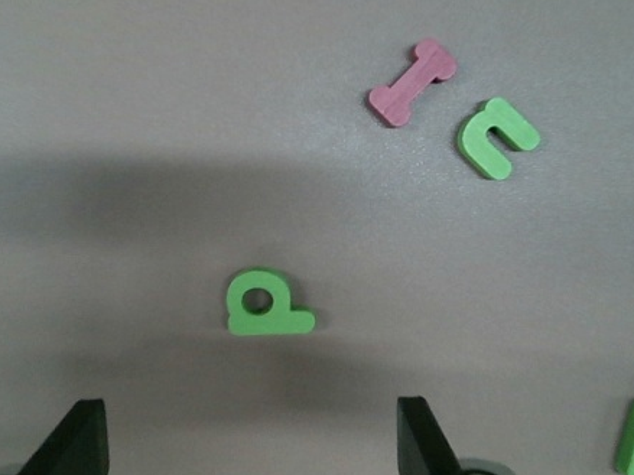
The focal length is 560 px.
Query: distance from camera to the green c-like letter near <478, 137>? Answer in millimeters.
Result: Depth: 203 mm.
Query: Checking: how far is the surface at <584, 72> from the green c-like letter near <478, 137>? Answer in millimeters.
Result: Looks like 49 mm.
Query: Estimate the camera's range to the surface at <215, 389>. Answer in millimeters.
Result: That's 217 mm.
Query: Please report the distance between the lens and the surface at <39, 168>. Answer in millimeters.
Result: 204 mm, roughly.
Query: Please report the distance between the lens and the surface at <522, 130>. Answer in millimeters.
Result: That's 203 mm.
Query: The surface at <461, 228> to the surface at <215, 389>, how far? Answer in millimeters.
Result: My estimate is 112 mm.
Query: Find the distance between the surface at <522, 130> and the surface at <249, 68>. Answer in millimeters.
Result: Roughly 102 mm in a straight line.
Query: Please report the distance between the lens and the surface at <249, 68>. Answer in millimeters.
Result: I'd estimate 204 mm.
